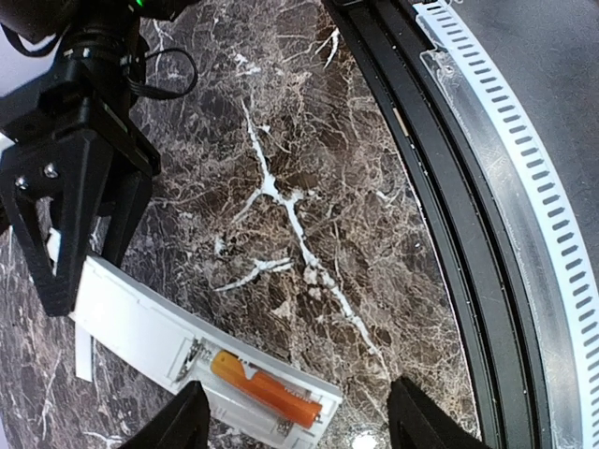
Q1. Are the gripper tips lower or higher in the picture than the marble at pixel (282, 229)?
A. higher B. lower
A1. B. lower

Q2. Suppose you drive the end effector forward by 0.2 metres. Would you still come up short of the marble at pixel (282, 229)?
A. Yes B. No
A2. B. No

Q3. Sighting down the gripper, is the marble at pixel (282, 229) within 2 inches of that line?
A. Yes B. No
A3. A. Yes

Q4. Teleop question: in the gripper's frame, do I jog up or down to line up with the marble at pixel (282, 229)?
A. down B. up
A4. A. down

